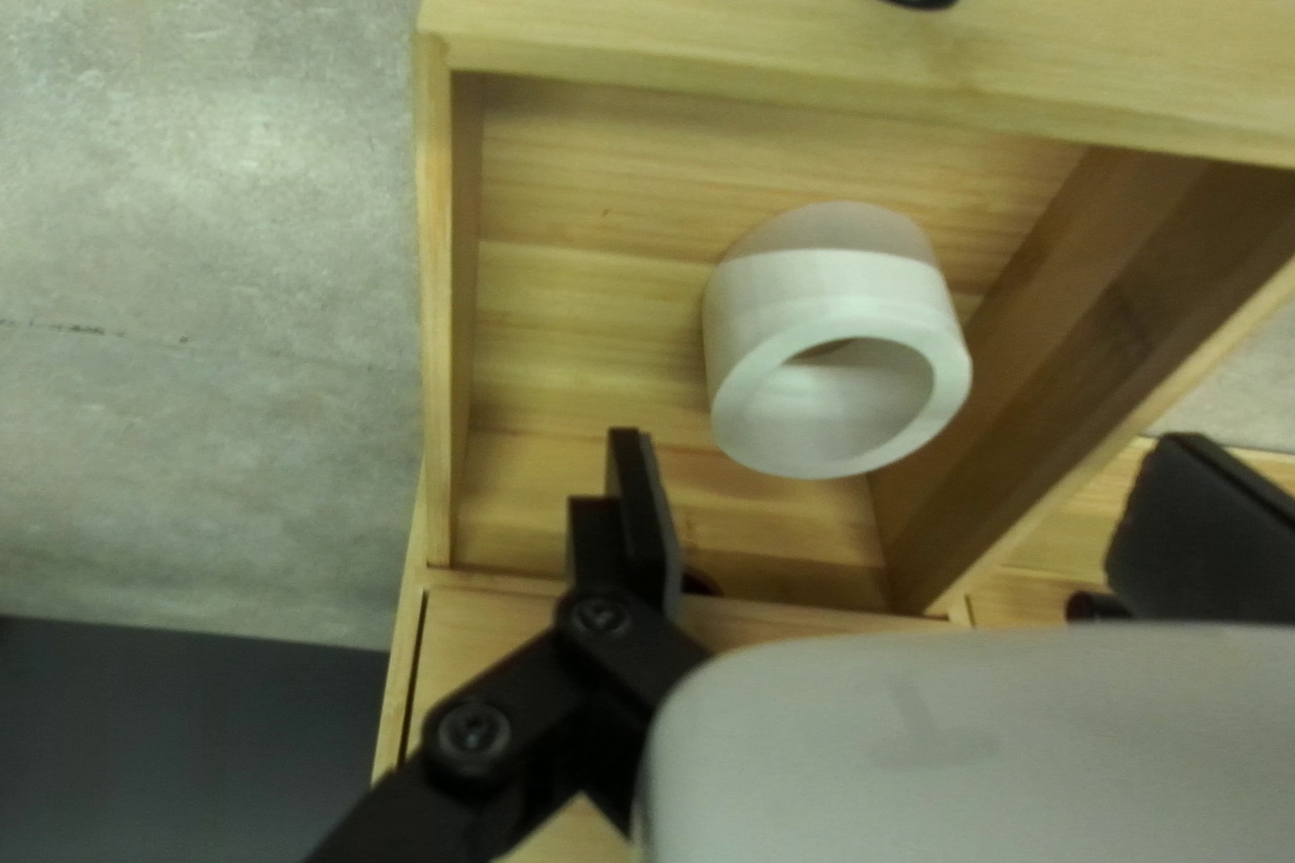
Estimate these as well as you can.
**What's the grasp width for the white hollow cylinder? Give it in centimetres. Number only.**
6.0

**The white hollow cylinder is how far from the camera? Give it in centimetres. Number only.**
24.1

